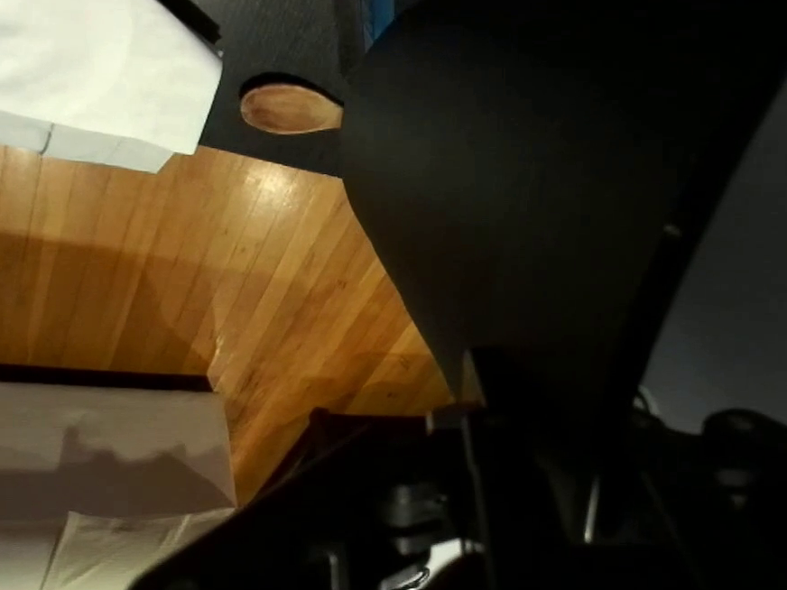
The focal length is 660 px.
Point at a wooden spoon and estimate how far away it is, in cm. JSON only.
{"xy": [288, 109], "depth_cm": 54.8}
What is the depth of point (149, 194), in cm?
142.8
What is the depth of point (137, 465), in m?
1.616
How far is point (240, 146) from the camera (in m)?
0.569
